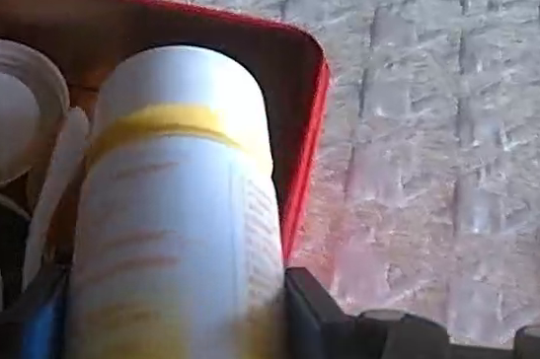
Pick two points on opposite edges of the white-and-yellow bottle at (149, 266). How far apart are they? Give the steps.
Real size ≈ 3.8 cm
Opposite edges: (70, 266), (283, 266)
Size in pixels = 283 − 70 = 213 px
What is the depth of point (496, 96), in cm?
30.9
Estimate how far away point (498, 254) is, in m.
0.25
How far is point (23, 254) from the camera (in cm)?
21.3
